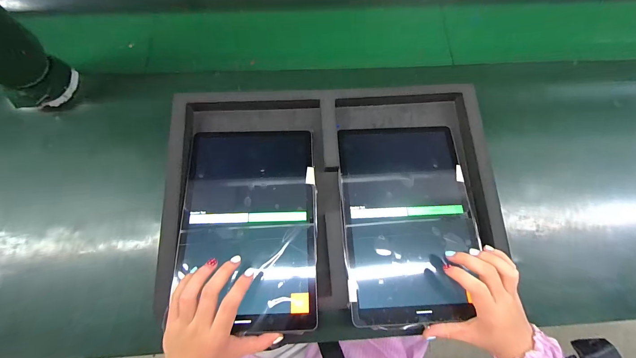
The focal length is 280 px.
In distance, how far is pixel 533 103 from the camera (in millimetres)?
477

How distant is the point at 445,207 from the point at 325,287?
0.605ft

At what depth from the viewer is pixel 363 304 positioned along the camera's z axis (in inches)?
12.67

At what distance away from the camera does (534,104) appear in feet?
1.562

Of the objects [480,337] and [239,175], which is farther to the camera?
[239,175]

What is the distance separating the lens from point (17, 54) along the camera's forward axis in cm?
34.2

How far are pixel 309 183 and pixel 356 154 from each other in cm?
8.0

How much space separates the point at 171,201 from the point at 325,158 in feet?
0.670

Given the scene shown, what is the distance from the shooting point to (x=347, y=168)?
1.250 ft

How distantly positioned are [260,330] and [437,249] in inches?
9.02

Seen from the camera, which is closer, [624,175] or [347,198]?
[347,198]

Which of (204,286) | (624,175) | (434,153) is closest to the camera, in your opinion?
(204,286)

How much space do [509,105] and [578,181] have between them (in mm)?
158

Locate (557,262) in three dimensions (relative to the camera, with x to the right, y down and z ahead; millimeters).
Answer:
(326, 114, 380)

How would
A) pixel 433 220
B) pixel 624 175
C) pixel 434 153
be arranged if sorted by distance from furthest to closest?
pixel 624 175 → pixel 434 153 → pixel 433 220

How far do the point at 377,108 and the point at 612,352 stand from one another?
36.6cm

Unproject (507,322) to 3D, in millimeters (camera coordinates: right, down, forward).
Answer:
(197, 149, 291)

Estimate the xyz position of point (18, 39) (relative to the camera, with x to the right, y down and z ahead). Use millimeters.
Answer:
(-364, -169, 339)

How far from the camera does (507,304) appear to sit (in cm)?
29.2

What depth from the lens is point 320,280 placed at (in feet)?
1.088

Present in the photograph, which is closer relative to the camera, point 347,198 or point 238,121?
point 347,198

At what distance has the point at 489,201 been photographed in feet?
1.203

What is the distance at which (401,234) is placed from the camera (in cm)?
35.0
